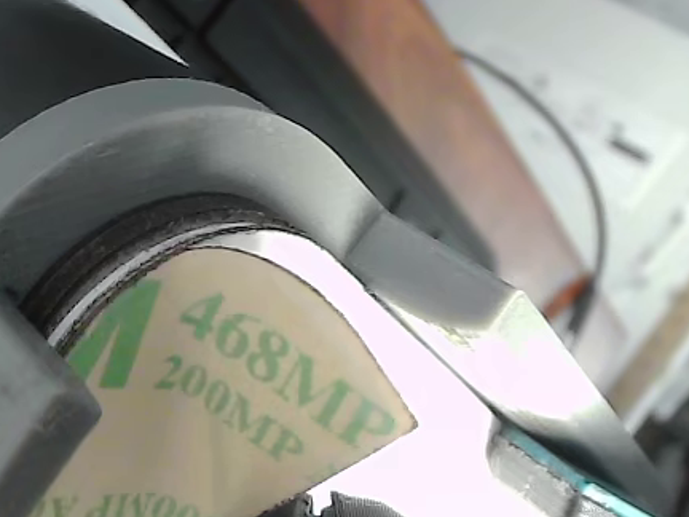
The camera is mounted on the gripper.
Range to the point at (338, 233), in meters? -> 0.125
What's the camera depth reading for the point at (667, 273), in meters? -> 1.566
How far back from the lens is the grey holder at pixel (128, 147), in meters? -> 0.101
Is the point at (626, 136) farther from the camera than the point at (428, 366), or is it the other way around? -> point at (626, 136)
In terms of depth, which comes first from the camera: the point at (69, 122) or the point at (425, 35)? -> point at (69, 122)
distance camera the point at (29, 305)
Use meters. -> 0.099
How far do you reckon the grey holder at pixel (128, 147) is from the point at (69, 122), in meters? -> 0.007
